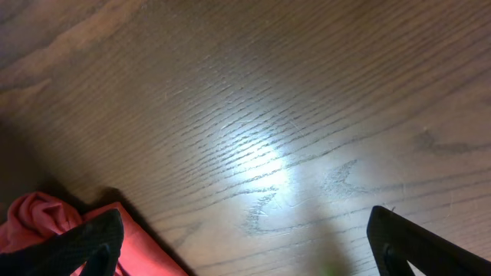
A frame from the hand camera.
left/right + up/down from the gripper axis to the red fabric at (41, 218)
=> left by 18.9 cm and down by 9.3 cm
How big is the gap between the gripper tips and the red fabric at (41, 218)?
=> about 23.5 cm
